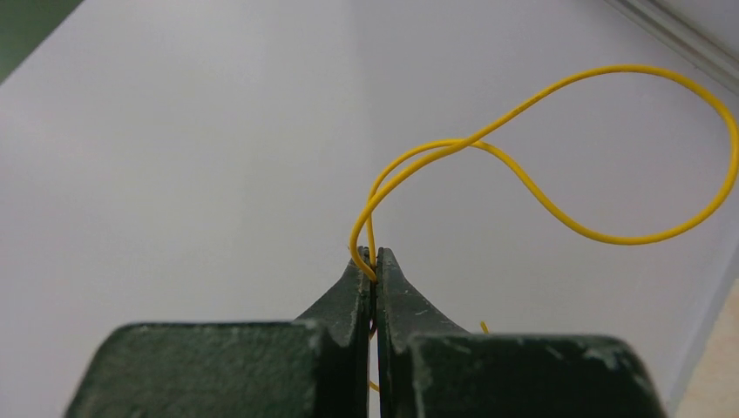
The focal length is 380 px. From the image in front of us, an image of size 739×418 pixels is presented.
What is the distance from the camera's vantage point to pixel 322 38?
1.716ft

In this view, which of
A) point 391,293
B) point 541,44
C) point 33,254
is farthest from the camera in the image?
point 541,44

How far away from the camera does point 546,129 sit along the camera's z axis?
1.793 ft

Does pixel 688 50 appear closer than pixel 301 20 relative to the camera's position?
No

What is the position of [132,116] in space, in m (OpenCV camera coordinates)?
(-0.312, -0.119, 0.477)

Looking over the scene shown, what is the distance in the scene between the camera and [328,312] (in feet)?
0.280

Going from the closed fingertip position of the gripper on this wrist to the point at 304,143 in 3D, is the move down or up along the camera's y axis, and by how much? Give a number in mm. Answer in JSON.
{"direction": "up", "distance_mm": 107}

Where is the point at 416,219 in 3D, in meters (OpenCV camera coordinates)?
(0.055, 0.013, 0.506)

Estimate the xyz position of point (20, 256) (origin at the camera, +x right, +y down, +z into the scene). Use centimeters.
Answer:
(-42.0, 5.6, 44.1)

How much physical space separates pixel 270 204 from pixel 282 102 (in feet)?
0.455

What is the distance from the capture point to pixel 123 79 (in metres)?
0.481

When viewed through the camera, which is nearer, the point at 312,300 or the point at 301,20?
the point at 312,300

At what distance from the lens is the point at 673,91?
1.912ft

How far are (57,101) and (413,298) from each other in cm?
57.6

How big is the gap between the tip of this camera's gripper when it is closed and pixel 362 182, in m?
0.361

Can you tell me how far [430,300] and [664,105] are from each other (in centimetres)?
47.6

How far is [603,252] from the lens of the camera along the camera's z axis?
0.531 m

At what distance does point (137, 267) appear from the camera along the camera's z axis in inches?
17.93

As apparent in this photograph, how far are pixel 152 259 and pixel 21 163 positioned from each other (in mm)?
197

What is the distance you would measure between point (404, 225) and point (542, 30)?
37.0 centimetres

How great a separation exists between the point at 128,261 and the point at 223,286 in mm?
118

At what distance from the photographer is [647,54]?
586 millimetres

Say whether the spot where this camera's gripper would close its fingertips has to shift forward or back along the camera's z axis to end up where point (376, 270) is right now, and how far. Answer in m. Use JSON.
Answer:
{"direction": "back", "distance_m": 0.031}

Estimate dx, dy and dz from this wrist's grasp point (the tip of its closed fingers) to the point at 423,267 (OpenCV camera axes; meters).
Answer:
(0.064, 0.058, 0.349)

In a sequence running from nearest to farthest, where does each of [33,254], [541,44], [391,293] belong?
[391,293] < [33,254] < [541,44]

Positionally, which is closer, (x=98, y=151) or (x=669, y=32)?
(x=98, y=151)

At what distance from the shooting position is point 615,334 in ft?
1.700
